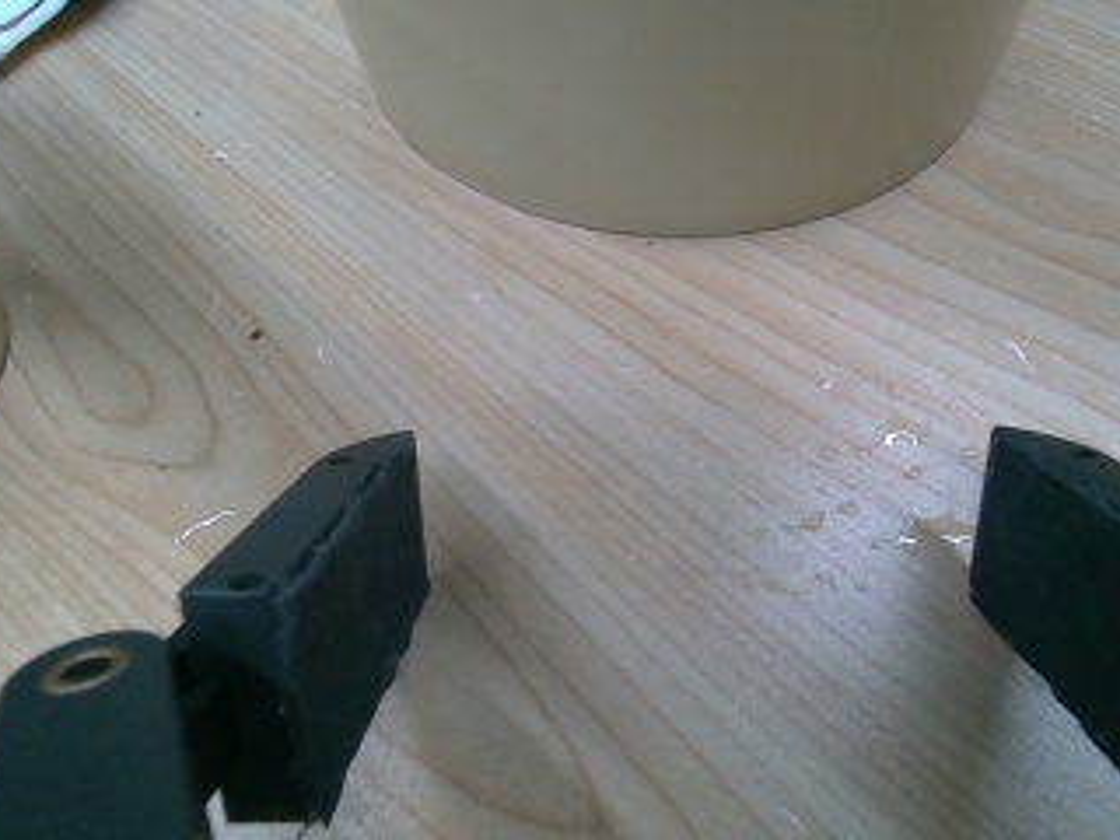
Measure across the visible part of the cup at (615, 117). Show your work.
Actual span ≈ 10.8 cm
Edges: (390, 117), (971, 117)
Apparent span = 971 − 390 = 581 px
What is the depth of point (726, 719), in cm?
9.5
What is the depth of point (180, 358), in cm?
12.2
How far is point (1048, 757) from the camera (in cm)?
9.2
